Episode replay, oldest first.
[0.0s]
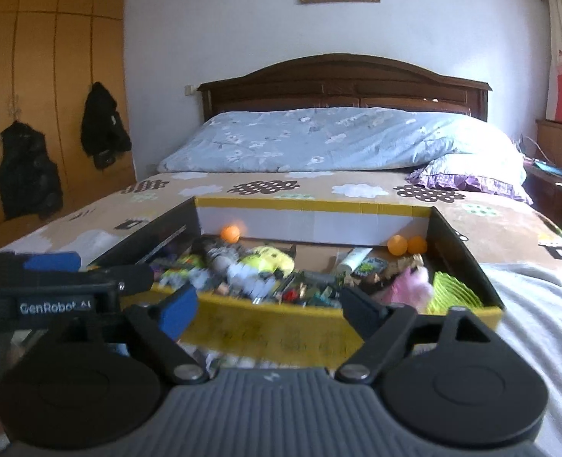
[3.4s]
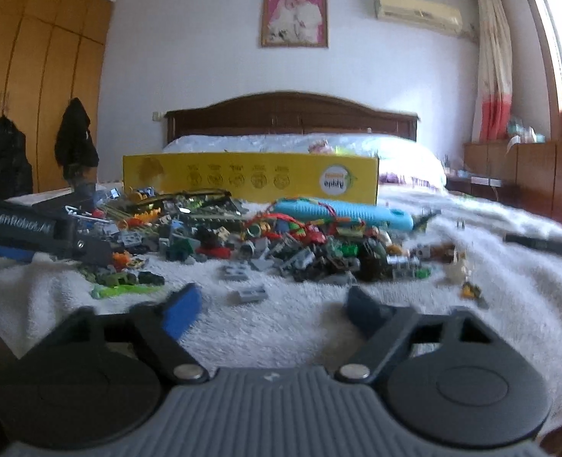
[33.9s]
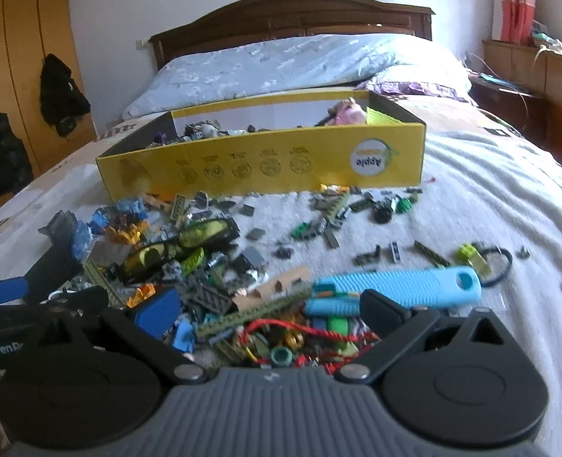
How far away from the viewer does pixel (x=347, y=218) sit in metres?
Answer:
0.326
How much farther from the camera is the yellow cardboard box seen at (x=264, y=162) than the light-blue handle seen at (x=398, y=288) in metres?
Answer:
0.179
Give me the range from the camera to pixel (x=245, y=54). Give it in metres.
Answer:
1.536
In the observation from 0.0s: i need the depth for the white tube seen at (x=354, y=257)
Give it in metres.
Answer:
0.475
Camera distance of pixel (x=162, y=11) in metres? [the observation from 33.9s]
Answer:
1.622
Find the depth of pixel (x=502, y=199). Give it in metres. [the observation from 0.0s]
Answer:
0.810
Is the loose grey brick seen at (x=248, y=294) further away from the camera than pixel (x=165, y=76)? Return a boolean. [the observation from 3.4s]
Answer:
False
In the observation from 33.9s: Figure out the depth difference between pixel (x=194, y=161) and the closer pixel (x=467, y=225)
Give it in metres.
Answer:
0.092
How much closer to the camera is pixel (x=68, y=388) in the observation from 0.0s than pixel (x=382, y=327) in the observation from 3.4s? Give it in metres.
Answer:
0.039
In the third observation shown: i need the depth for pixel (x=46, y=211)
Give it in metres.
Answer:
0.475
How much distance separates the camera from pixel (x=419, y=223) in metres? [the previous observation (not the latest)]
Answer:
0.293
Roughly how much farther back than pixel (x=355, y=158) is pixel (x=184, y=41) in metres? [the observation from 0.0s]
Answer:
0.723
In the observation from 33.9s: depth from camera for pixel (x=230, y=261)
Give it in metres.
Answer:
0.275
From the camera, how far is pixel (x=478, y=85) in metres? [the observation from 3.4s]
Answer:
1.801
